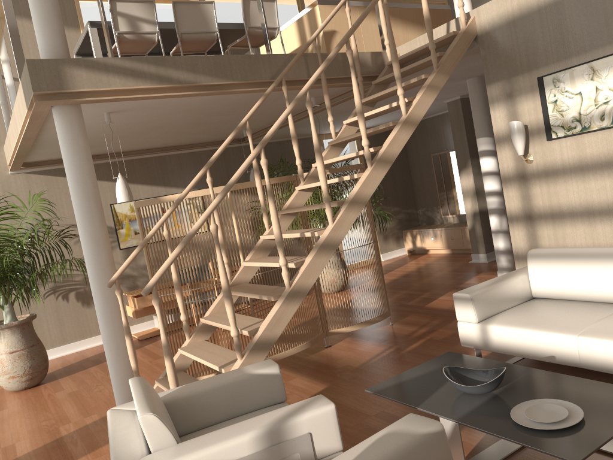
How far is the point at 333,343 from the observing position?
5082 millimetres

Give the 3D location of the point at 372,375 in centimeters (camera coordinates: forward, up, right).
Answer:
(406, -111, 50)

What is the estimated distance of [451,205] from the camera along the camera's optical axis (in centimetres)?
941

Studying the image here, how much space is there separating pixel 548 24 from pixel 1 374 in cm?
588

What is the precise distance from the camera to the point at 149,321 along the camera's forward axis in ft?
24.2

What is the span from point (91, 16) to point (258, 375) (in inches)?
260

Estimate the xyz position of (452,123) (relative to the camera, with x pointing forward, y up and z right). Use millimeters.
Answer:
(7708, 1543, 2117)

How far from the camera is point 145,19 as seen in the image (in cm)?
496

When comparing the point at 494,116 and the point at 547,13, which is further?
the point at 494,116

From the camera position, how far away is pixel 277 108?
6.09 m

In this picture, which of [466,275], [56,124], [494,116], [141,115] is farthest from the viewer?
[466,275]

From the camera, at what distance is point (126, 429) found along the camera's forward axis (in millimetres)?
2338

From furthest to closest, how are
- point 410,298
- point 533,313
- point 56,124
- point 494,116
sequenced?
point 410,298, point 494,116, point 56,124, point 533,313

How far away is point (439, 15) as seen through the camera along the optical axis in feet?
23.6

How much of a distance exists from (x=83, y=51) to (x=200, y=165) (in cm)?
253

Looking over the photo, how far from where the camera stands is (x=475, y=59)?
5.03 meters

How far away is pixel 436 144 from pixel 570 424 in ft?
25.3

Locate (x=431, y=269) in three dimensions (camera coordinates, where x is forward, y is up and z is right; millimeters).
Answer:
(7886, -591, 1863)

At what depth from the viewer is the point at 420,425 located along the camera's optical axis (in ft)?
6.12

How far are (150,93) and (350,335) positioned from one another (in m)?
2.89

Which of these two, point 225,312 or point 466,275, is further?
point 466,275

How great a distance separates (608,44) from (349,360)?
119 inches

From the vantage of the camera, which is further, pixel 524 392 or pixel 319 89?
pixel 319 89
